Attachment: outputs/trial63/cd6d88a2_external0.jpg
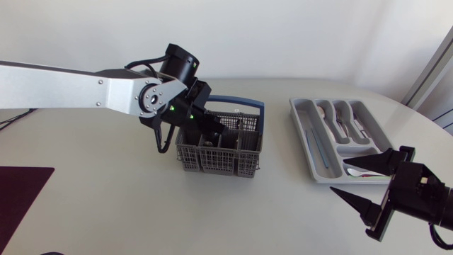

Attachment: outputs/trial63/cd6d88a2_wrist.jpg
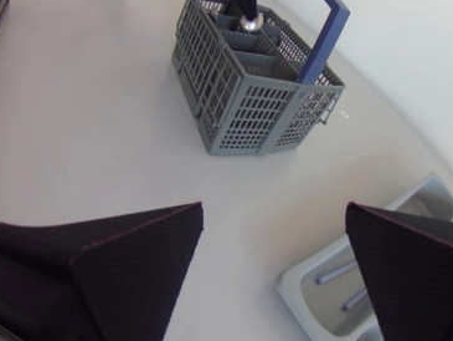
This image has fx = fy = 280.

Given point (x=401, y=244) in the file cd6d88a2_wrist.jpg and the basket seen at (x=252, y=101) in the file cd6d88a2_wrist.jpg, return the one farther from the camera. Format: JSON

{"answer": "basket seen at (x=252, y=101) in the file cd6d88a2_wrist.jpg"}

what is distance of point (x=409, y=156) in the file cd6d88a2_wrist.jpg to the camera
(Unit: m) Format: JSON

{"answer_m": 0.517}

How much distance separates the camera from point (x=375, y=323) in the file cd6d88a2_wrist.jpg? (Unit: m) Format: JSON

{"answer_m": 0.210}

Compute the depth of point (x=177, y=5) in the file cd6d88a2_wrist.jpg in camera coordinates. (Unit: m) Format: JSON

{"answer_m": 0.583}

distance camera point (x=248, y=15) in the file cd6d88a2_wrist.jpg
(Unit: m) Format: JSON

{"answer_m": 0.306}

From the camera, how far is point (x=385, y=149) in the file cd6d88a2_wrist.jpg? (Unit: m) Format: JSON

{"answer_m": 0.489}

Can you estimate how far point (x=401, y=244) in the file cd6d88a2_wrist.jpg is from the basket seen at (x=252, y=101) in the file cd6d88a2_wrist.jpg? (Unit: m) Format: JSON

{"answer_m": 0.228}

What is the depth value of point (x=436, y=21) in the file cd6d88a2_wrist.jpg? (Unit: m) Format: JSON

{"answer_m": 0.498}

